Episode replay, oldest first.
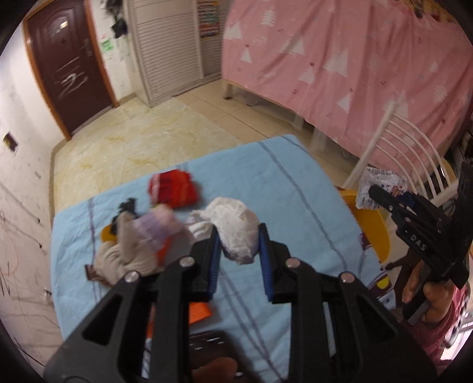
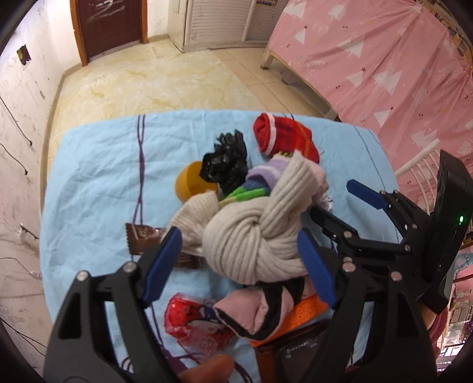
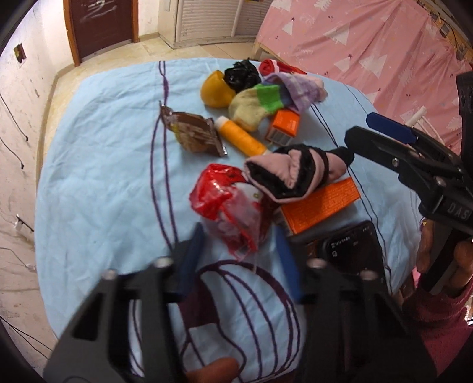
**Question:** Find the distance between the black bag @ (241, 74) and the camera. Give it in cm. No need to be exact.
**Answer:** 17 centimeters

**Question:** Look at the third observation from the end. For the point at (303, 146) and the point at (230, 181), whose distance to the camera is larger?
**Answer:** the point at (303, 146)

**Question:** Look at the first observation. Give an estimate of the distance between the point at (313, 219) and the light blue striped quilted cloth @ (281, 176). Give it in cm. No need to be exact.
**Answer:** 9 centimeters

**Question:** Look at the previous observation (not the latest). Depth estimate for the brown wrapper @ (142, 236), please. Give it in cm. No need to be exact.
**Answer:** 12 centimeters

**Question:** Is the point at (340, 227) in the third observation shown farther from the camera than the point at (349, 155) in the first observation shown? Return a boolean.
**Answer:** false

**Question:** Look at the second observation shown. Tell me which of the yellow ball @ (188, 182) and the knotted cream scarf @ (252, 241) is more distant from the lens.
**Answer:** the yellow ball

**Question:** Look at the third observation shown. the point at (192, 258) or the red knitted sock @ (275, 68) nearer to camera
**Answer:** the point at (192, 258)

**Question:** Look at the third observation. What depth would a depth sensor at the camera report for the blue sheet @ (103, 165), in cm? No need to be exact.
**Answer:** 13 centimeters

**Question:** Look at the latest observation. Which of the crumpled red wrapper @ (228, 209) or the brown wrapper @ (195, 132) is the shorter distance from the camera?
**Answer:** the crumpled red wrapper

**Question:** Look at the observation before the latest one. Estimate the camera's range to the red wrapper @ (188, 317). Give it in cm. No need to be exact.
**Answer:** 11 centimeters

